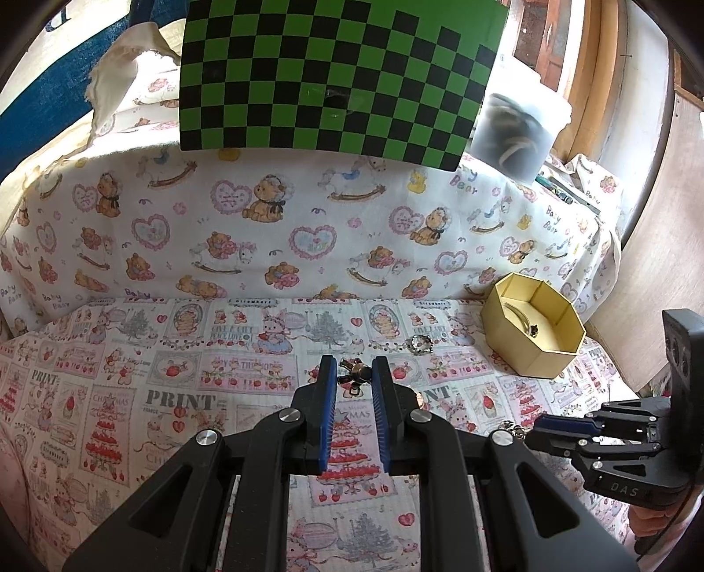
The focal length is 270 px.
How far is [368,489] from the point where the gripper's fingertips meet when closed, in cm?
8.5

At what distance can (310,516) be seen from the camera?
114 millimetres

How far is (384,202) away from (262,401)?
0.533 ft

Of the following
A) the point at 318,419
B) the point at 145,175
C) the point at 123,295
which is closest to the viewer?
the point at 318,419

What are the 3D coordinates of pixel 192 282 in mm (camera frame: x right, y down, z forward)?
(-134, -10, 202)

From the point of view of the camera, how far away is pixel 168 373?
156 millimetres

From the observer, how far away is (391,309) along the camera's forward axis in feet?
0.82

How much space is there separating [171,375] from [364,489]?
15.1 centimetres

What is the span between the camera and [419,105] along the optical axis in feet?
0.39

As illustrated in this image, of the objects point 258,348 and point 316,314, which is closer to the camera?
point 258,348

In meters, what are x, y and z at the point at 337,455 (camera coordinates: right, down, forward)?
(-0.008, 0.101, 0.147)

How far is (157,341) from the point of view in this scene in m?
0.17

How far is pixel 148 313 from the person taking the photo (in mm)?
191

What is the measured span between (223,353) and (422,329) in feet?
0.56

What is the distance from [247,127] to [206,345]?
0.15 meters

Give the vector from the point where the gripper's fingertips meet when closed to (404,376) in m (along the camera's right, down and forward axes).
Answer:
(0.043, 0.030, 0.071)

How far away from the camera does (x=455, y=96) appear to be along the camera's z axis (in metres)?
0.12

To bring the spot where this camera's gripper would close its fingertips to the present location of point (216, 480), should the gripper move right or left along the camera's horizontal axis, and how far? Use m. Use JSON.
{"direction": "left", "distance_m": 0.036}

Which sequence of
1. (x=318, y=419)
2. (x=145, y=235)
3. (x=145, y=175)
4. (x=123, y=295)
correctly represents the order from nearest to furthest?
(x=318, y=419), (x=145, y=175), (x=145, y=235), (x=123, y=295)

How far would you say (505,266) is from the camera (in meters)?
0.26

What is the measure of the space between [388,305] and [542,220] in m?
0.18

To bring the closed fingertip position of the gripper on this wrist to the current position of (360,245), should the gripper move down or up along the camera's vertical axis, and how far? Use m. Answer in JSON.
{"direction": "up", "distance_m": 0.073}

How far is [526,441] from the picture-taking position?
145 millimetres

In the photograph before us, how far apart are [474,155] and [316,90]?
0.18 metres

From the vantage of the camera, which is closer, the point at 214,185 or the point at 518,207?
the point at 214,185

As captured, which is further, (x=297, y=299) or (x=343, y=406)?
(x=297, y=299)

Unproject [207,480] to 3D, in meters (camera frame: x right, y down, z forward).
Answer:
(-0.036, 0.047, 0.049)
